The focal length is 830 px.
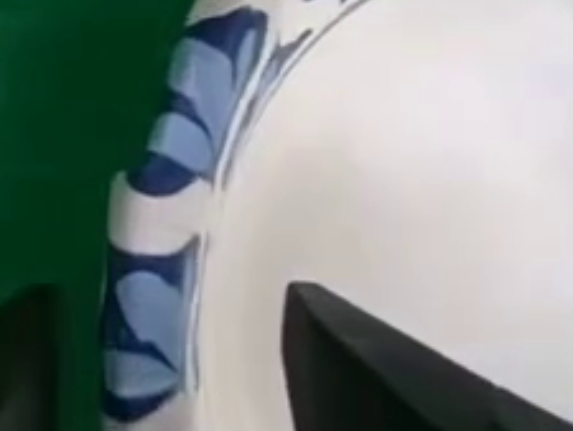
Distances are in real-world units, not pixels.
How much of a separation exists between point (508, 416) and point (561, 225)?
0.111 meters

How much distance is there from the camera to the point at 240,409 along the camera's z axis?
144mm

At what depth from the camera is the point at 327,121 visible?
159 millimetres

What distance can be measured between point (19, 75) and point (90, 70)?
0.50 inches

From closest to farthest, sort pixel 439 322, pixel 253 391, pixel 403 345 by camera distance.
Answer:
pixel 403 345 → pixel 253 391 → pixel 439 322

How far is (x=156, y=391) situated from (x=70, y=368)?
4.4 cm

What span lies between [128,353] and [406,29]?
0.088 meters

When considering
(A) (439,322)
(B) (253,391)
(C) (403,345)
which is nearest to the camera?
(C) (403,345)

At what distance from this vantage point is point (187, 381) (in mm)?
109

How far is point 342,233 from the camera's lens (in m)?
0.162

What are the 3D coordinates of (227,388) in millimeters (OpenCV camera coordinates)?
(-10, 29, 144)

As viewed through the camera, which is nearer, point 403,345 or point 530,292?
point 403,345

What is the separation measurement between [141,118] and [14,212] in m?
0.028

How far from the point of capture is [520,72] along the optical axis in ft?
0.578

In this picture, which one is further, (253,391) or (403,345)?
(253,391)

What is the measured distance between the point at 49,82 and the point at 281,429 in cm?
7.4

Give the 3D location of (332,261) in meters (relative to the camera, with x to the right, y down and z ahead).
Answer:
(0.008, 0.008, 0.161)

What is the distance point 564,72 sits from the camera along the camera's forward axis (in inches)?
7.06

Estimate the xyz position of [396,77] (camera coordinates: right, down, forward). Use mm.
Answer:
(20, -26, 164)

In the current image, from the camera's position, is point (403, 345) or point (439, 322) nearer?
point (403, 345)

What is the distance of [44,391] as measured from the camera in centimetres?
8.6

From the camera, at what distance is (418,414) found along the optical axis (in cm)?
7.7

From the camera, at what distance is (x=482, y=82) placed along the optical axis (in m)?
0.173
